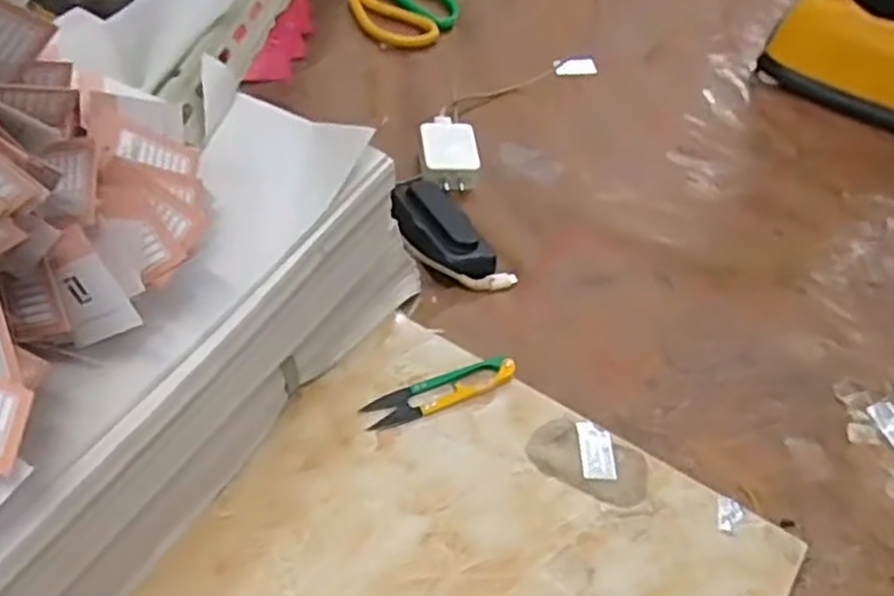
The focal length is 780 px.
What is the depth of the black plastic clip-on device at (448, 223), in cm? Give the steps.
Edges: (399, 183), (480, 278)
Real size: about 9.5 cm
Size in the image = sqrt((480 - 399)^2 + (278 - 183)^2) = 125 px
Depth = focal length * real size / size in the image = 780 * 9.5 / 125 = 59.3 cm
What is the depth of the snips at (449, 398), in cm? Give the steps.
Edges: (359, 412), (510, 357)
Real size: about 10.4 cm
Size in the image = sqrt((510 - 359)^2 + (412 - 357)^2) = 161 px
Depth = focal length * real size / size in the image = 780 * 10.4 / 161 = 50.4 cm
